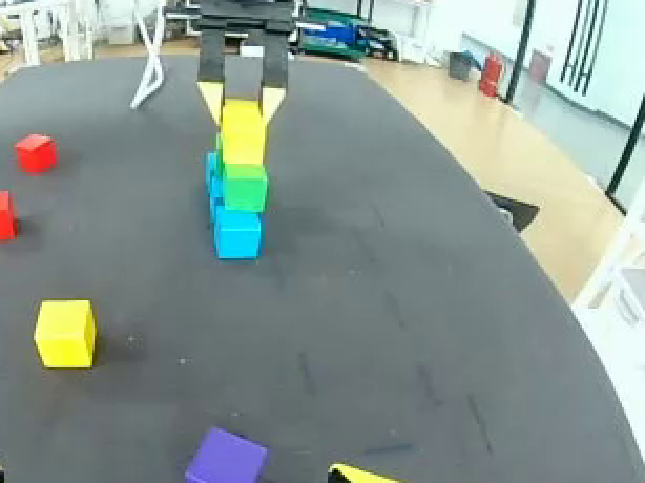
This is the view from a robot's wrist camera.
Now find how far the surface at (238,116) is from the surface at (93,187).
157mm.

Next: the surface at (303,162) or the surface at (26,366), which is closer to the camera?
The surface at (26,366).

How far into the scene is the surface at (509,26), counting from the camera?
4063mm.

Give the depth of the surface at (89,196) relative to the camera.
365mm.

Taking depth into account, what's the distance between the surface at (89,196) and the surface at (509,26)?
4932mm.

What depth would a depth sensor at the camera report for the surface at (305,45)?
3697mm.

